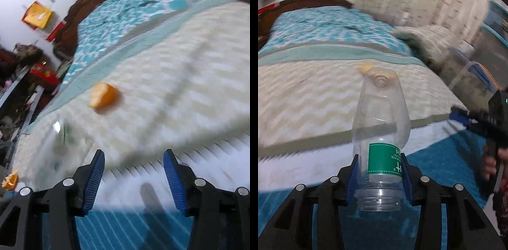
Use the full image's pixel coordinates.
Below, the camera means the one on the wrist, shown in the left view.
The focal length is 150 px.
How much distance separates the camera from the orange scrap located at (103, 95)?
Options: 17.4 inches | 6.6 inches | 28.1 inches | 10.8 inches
10.8 inches

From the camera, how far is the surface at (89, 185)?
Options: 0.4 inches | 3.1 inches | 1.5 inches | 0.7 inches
3.1 inches

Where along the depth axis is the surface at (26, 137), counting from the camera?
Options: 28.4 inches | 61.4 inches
28.4 inches

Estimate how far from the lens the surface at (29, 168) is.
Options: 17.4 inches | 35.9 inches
17.4 inches

